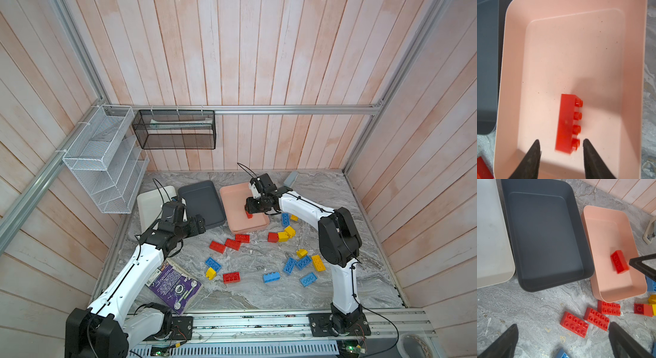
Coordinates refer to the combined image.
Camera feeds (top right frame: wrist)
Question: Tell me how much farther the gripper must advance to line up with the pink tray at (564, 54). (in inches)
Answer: 4.4

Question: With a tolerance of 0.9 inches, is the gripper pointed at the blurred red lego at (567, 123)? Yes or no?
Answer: yes

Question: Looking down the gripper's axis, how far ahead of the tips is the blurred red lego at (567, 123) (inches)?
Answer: 1.0

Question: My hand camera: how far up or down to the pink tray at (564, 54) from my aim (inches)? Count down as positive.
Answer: -2.3

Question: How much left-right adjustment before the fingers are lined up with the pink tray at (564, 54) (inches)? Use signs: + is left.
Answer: -0.3

